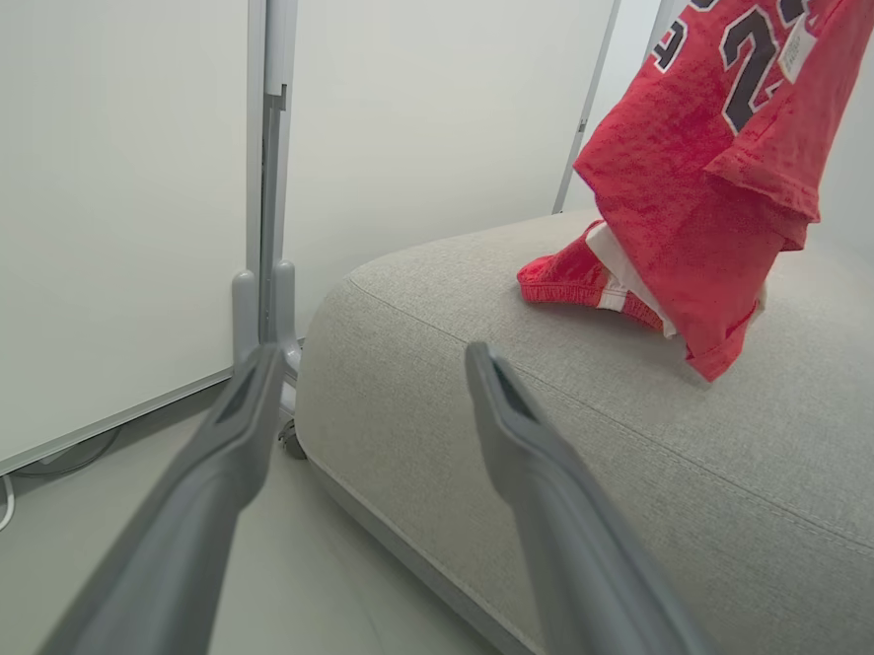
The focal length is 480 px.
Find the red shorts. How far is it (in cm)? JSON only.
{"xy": [577, 277], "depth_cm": 41.8}
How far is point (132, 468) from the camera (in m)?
0.678
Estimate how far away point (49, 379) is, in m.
0.568
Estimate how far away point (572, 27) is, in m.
1.140
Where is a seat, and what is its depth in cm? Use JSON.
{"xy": [646, 475], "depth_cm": 32.1}
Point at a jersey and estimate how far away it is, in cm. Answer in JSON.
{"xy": [715, 130], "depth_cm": 29.9}
